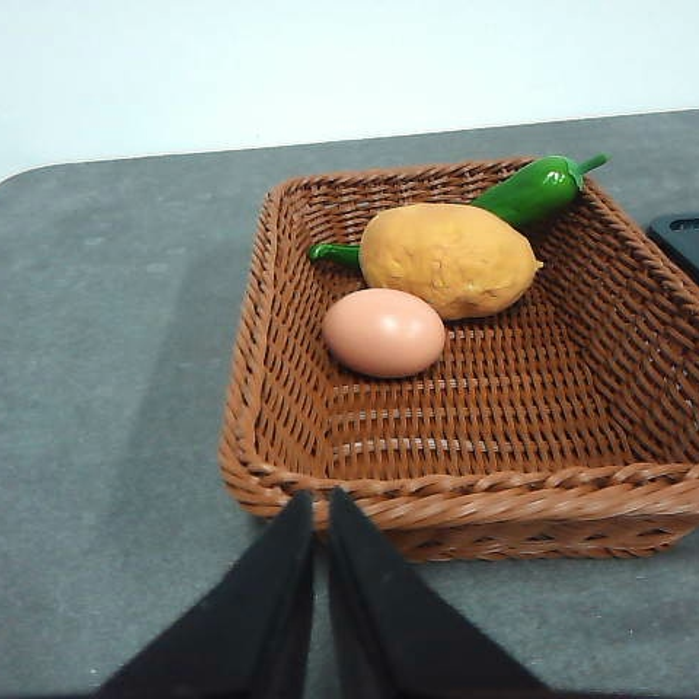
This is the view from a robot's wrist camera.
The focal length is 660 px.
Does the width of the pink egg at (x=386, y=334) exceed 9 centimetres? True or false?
False.
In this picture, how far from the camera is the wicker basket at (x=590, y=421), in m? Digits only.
0.296
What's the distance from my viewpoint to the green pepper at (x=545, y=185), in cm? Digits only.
37.6
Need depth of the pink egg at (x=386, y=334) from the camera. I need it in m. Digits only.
0.308
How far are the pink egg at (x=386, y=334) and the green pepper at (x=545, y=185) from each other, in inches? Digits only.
5.8
